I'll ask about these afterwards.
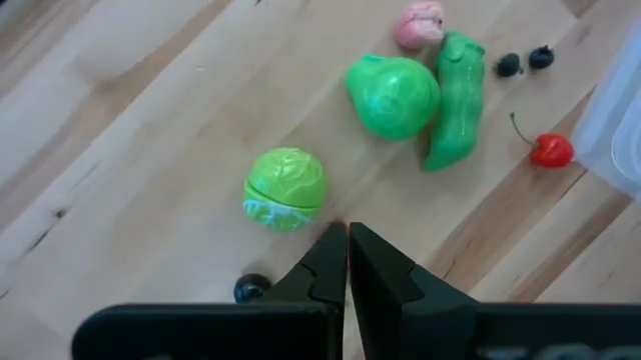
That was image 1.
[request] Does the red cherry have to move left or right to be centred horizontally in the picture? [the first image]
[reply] Left.
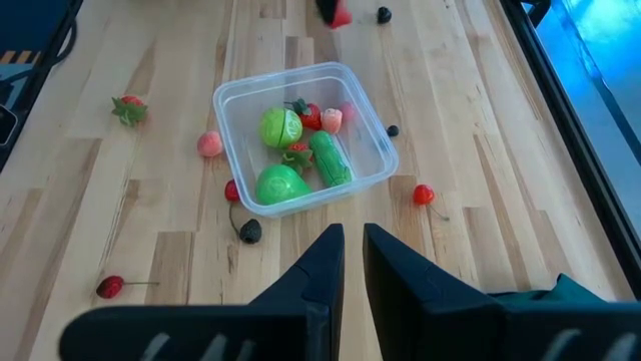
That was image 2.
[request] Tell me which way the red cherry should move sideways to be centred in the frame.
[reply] Left.
